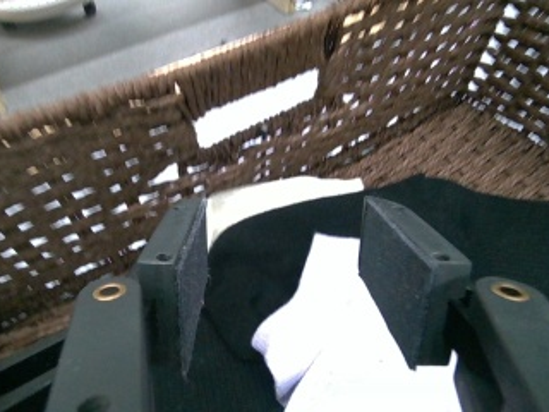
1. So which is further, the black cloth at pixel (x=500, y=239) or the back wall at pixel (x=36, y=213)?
The black cloth is further away.
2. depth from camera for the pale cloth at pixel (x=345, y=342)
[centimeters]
16.5 cm.
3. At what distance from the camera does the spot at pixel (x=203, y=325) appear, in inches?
Maybe 7.3 in.
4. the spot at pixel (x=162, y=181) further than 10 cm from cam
Yes
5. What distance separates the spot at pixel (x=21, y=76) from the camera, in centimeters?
It's about 134.5 cm away.
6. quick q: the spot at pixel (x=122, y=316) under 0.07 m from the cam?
Yes
